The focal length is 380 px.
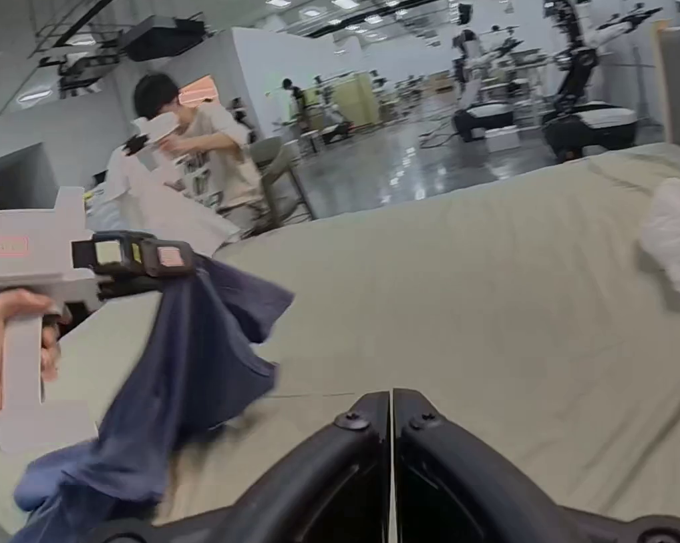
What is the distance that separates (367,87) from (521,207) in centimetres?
666.1

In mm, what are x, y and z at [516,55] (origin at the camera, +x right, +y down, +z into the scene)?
(1866, -2341, 3351)

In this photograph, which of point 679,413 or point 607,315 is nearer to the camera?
point 679,413

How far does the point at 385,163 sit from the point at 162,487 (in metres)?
4.282

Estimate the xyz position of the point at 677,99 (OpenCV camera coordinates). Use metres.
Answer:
(0.927, -0.463, 0.684)

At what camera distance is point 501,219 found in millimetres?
800

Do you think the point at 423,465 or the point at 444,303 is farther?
the point at 444,303

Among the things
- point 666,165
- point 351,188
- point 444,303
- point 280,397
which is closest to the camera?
point 280,397

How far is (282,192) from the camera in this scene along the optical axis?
1.959 m

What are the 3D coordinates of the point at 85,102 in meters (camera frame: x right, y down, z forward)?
(-5.318, -3.189, 6.176)

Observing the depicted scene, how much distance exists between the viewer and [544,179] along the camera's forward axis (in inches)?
36.20

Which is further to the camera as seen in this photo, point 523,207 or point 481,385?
point 523,207

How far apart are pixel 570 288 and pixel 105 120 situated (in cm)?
855.2

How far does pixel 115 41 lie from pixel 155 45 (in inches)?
35.85

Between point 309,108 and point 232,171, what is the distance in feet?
18.730

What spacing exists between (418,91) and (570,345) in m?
7.089

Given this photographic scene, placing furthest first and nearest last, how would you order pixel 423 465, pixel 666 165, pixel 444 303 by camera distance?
pixel 666 165
pixel 444 303
pixel 423 465

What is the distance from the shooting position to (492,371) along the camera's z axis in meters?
0.437

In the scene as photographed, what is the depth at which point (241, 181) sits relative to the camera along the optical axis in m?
1.615

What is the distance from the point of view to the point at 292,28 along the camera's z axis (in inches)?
269.40

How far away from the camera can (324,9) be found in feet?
21.597

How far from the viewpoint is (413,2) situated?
19.871 ft

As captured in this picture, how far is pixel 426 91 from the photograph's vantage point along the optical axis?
649.0cm
